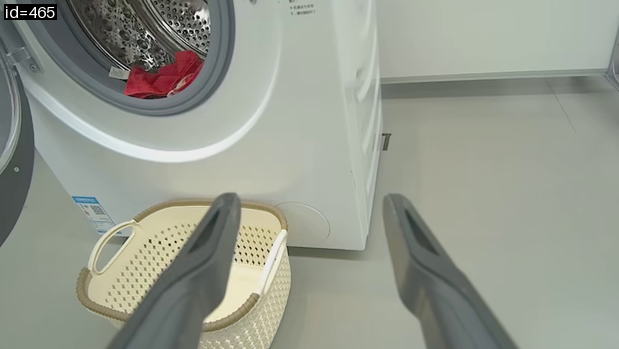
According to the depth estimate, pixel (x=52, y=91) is 23.6 inches from the camera.
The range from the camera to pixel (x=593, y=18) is 36.1 inches.
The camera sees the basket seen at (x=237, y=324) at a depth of 18.2 inches.
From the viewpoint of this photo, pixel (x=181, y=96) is 21.9 inches away.
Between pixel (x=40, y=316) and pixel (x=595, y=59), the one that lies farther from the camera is pixel (x=595, y=59).
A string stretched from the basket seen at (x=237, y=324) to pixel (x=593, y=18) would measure 42.1 inches.
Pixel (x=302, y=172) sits 22.8 inches from the camera.
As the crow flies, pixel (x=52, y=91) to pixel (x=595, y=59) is 48.5 inches.
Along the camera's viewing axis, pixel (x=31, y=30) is 21.3 inches out.
